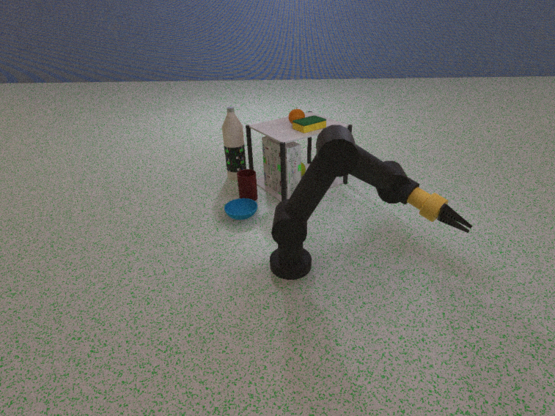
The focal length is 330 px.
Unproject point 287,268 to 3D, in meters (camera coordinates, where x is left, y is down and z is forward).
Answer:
(-0.029, 0.167, 0.922)

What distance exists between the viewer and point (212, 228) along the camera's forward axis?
45.95 inches

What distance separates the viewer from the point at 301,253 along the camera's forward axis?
0.935 meters

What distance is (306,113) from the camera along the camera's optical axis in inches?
57.34

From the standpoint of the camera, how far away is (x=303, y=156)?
5.577 ft

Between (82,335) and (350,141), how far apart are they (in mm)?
771

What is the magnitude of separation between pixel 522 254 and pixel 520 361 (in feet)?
1.341

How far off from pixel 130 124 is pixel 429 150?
1893mm

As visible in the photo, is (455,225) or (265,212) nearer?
(455,225)

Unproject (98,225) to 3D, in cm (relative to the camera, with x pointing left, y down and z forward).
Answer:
(64.8, 6.5, 120.3)

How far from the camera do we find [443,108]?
7.753 feet

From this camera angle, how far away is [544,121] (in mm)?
2040

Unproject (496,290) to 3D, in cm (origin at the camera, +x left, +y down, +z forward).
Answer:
(-57.4, 21.6, 87.6)

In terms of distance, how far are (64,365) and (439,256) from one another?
1.009m

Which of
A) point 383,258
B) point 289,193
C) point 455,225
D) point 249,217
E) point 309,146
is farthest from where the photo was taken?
point 309,146

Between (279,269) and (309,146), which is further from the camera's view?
(309,146)

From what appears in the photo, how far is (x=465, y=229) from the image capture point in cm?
88.7

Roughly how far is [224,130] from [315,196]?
2.310 feet

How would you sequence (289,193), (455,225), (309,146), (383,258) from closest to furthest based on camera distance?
(455,225) < (383,258) < (289,193) < (309,146)

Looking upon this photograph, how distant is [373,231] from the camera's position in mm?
1118

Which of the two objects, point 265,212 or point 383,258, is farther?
point 265,212

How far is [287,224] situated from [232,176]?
2.283ft

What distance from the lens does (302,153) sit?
1.734 meters
